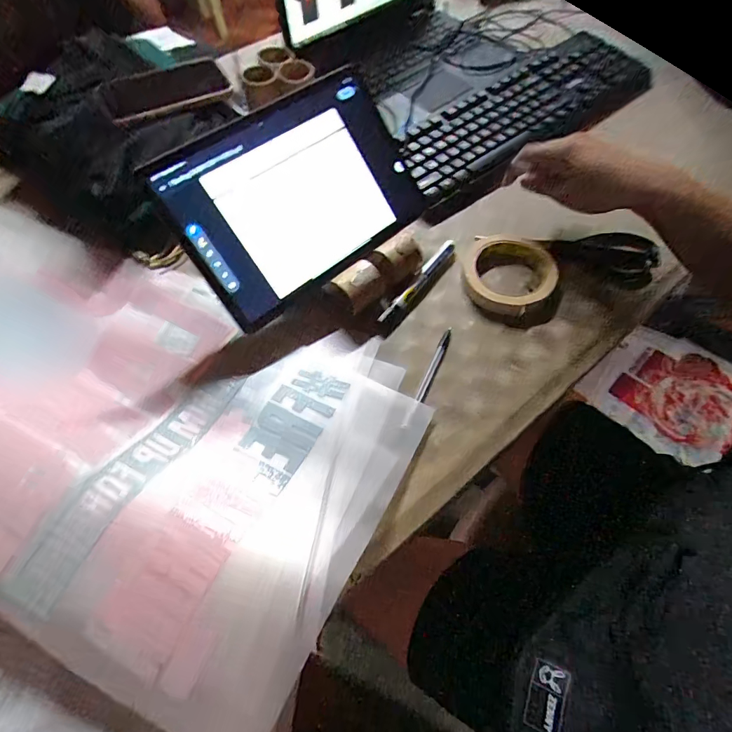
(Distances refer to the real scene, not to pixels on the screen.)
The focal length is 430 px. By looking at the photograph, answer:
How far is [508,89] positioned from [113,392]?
620 millimetres

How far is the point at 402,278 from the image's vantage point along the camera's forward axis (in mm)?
464

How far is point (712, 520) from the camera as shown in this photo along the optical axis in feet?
1.263

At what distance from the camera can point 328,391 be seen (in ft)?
1.333

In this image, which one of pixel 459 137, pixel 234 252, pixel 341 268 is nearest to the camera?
pixel 234 252

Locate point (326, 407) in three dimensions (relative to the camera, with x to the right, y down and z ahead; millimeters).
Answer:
(-37, 38, 396)

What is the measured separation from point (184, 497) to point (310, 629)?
136 millimetres

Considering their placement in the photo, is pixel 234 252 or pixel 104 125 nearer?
pixel 234 252

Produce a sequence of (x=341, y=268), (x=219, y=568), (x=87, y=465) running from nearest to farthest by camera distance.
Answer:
(x=219, y=568), (x=87, y=465), (x=341, y=268)

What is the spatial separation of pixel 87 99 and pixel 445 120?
439 mm

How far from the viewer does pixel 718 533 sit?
37.2cm

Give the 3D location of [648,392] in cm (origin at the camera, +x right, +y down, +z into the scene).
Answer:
(80.8, 7.5, 122.9)

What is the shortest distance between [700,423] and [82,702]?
1.418 metres

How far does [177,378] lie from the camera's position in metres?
0.406

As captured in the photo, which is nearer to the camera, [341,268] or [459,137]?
[341,268]

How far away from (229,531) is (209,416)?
0.369 feet

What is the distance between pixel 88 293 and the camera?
46.8cm

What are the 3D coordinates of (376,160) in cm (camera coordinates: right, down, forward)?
(1.1, -21.5, 45.2)

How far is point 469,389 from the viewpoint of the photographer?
414 millimetres

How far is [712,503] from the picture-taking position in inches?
15.69

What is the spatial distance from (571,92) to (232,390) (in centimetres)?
59.8

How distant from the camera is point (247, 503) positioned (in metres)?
0.337

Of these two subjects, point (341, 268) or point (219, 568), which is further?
point (341, 268)
